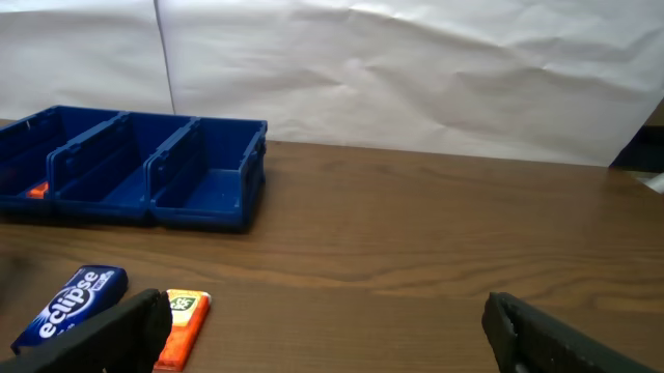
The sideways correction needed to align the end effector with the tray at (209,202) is 159 millimetres left.
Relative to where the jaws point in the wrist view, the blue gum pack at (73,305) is 125 millimetres down.
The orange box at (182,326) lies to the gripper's left.
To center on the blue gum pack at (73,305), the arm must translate left.
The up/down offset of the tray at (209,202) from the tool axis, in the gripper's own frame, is 144 millimetres down.
